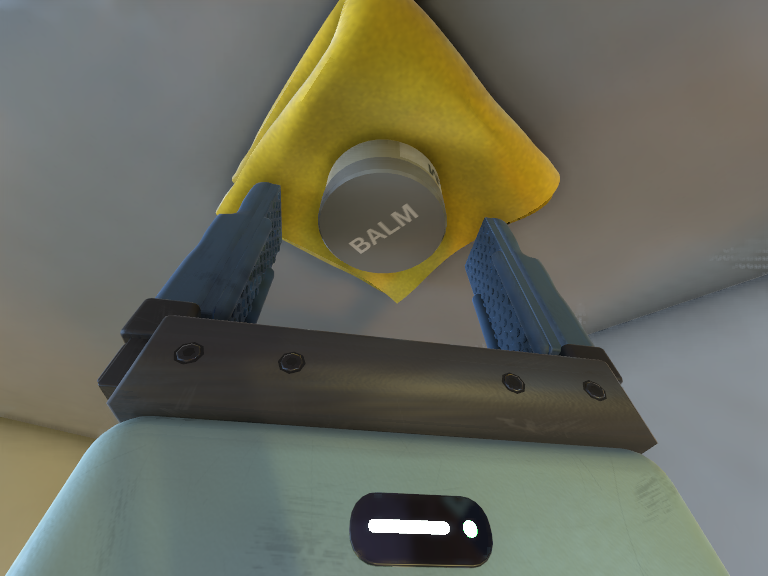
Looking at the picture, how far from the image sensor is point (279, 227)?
0.474 feet

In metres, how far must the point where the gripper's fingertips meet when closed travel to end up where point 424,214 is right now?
0.021

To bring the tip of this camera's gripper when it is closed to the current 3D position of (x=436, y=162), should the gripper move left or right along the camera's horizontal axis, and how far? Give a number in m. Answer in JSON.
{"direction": "right", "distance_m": 0.026}

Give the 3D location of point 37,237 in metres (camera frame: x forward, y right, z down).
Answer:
(0.220, -0.228, -0.033)

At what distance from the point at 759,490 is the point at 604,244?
16.3 cm

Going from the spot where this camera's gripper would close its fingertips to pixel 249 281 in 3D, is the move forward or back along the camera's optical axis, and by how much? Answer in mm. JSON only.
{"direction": "back", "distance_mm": 43}

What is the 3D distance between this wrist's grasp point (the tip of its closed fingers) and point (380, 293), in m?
0.110

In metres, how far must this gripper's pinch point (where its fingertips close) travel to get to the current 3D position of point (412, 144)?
0.041

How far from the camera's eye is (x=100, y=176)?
18.6 centimetres

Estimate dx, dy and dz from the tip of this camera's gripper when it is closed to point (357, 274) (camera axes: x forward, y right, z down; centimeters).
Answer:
(5.8, -1.5, 1.8)

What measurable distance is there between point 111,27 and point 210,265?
127 millimetres

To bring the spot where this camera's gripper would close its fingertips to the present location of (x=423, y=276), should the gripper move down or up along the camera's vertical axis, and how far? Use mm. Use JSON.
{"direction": "down", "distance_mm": 19}

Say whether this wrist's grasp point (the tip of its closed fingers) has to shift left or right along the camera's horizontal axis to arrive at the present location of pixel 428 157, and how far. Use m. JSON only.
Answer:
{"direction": "right", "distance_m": 0.022}

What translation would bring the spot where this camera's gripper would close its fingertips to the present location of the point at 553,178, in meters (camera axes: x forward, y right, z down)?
(0.007, 0.082, -0.025)

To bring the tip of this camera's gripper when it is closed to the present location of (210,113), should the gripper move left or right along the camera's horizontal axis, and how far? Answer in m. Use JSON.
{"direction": "left", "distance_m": 0.082}

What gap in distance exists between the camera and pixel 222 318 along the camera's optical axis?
82 millimetres

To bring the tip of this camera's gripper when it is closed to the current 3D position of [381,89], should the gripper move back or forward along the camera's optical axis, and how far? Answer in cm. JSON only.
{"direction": "back", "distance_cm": 2.2}

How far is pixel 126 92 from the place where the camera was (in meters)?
0.154

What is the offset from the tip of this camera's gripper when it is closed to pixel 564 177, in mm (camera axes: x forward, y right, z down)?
(32, 100, -34)

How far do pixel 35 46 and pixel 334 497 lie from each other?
0.215 meters
